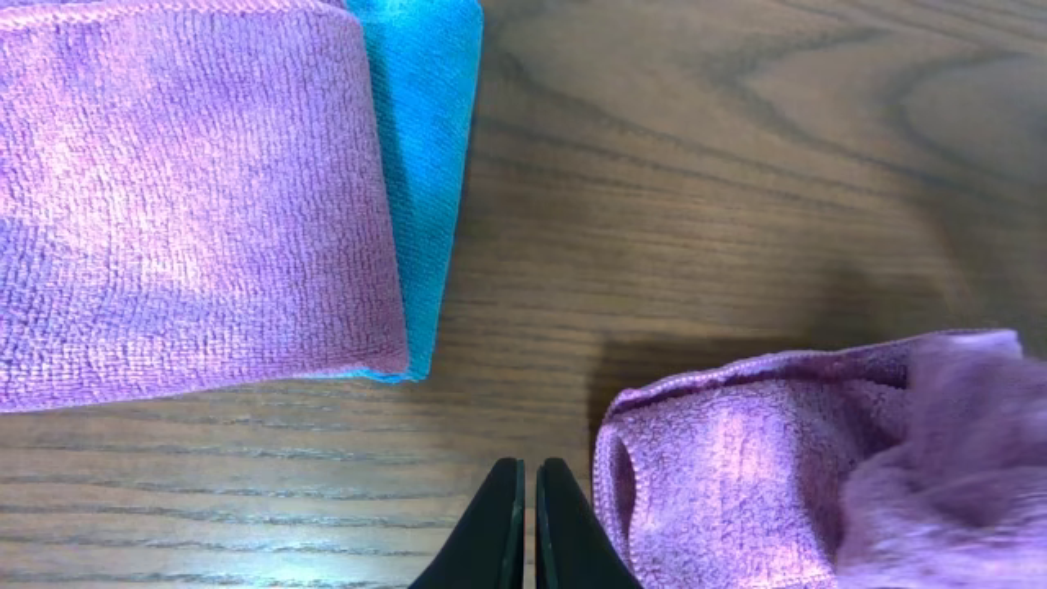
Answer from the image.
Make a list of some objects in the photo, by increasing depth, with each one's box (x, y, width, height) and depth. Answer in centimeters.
1. purple towel: [0, 0, 407, 411], 13.7 cm
2. purple towel: [594, 332, 453, 257], 15.4 cm
3. blue towel: [335, 0, 148, 383], 18.0 cm

